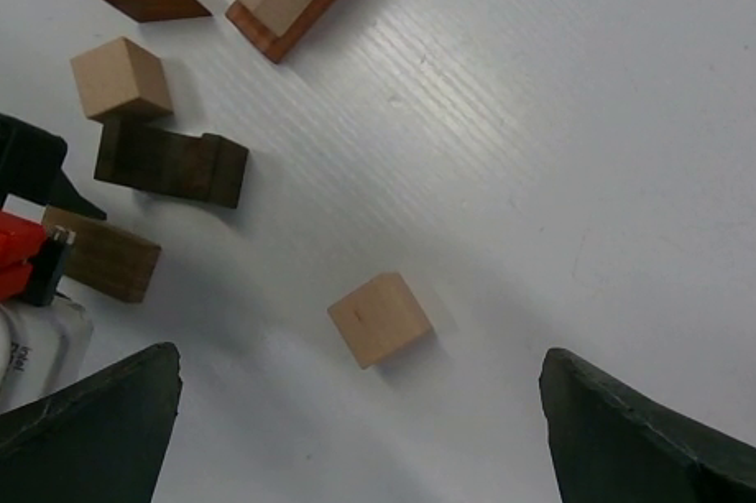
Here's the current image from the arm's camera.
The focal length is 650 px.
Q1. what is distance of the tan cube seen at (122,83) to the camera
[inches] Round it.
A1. I'd say 11 inches.

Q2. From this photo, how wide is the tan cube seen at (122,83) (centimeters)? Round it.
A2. Around 4 centimeters, I'd say.

